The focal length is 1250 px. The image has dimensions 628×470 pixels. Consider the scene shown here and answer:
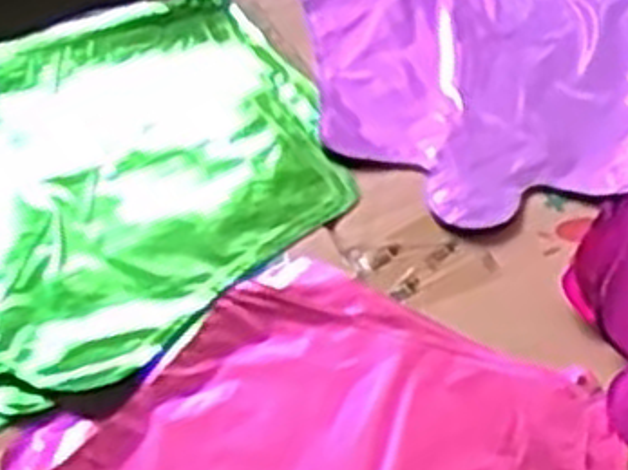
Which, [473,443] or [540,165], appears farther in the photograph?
[540,165]

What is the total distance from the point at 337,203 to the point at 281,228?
1.28 inches

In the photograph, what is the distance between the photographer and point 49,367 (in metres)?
0.560

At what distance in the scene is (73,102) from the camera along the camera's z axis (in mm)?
667

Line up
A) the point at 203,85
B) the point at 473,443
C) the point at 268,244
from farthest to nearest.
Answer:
1. the point at 203,85
2. the point at 268,244
3. the point at 473,443

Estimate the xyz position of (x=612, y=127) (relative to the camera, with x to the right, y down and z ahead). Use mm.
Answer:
(155, -56, 640)

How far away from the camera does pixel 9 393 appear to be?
55.7 centimetres

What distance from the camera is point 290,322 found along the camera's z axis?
56.4 centimetres

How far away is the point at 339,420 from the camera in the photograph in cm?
52.9

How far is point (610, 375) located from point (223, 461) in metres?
0.170

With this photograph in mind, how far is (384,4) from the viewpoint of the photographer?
71.6 centimetres

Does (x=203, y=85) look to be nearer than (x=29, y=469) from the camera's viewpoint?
No

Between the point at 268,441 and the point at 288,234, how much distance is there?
0.374 feet

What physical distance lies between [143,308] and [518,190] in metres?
0.188

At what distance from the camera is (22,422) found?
54.9 cm

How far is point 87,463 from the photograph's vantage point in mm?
530

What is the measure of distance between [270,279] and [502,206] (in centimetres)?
11.9

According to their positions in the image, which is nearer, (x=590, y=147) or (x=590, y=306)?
(x=590, y=306)

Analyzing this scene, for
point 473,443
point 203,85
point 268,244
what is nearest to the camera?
point 473,443

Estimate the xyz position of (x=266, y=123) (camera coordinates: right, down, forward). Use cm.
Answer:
(-2.3, -5.6, 64.9)

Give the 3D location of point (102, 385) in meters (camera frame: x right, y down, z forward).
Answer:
(-0.090, 0.066, 0.554)

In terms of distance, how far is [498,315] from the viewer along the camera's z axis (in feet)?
1.846

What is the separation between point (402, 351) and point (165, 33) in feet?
0.797
